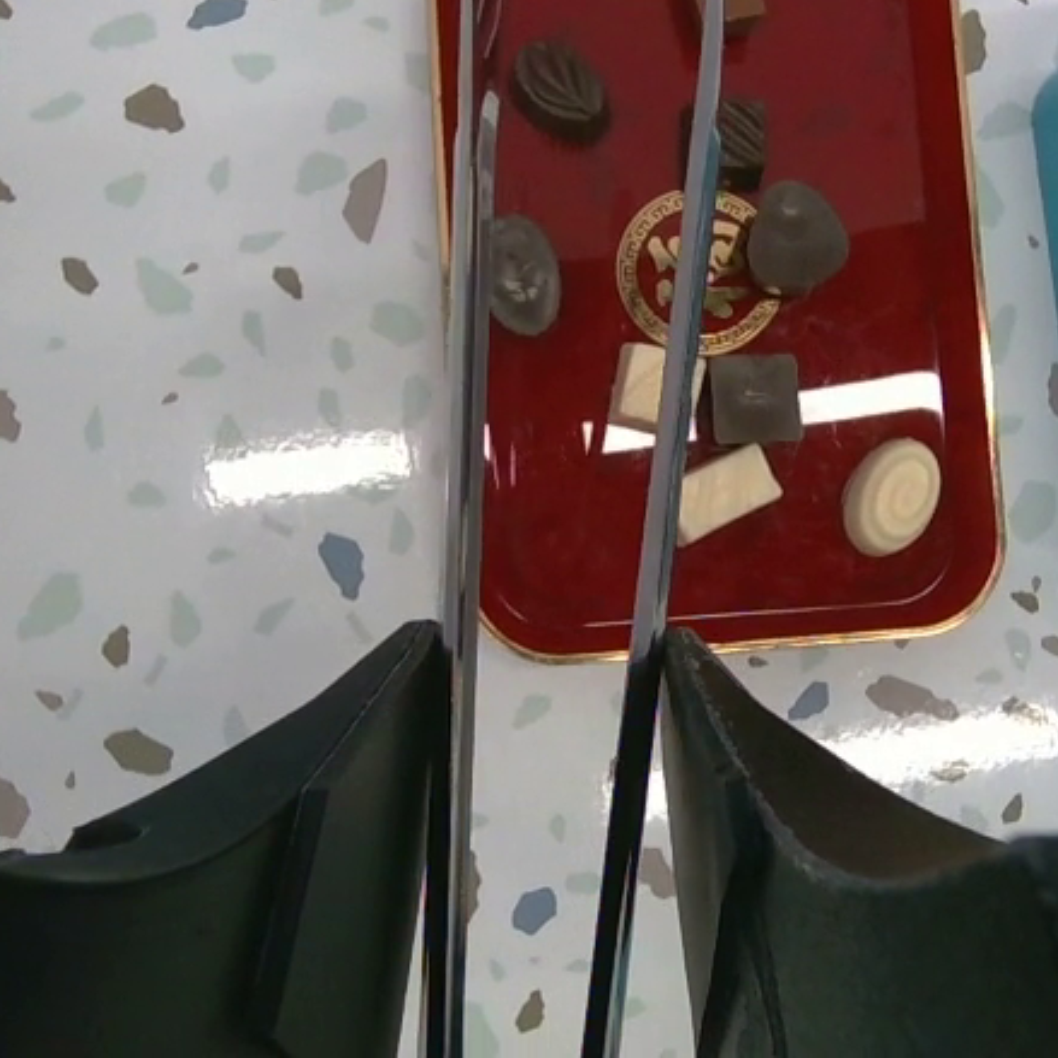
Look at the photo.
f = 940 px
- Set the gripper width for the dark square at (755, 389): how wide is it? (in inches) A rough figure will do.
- 1 inch.
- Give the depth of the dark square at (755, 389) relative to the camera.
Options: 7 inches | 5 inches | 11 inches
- 11 inches
